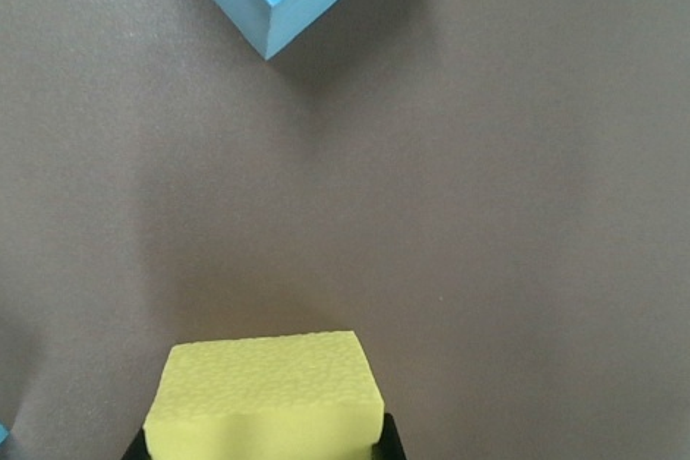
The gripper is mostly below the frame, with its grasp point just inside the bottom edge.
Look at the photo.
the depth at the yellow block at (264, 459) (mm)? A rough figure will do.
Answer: It's about 129mm away.
